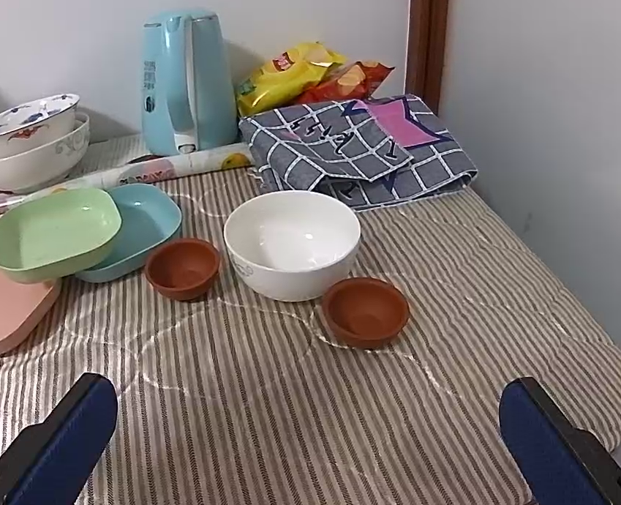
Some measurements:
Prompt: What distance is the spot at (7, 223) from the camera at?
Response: The depth is 416 millimetres.

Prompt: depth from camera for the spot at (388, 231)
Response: 498 millimetres.

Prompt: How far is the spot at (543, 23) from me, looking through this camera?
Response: 496 millimetres or so.

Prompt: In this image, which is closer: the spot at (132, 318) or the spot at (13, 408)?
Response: The spot at (13, 408) is nearer the lens.

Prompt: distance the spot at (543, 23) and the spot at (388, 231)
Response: Around 370 millimetres, point to point.

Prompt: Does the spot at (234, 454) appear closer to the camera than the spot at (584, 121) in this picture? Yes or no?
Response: Yes

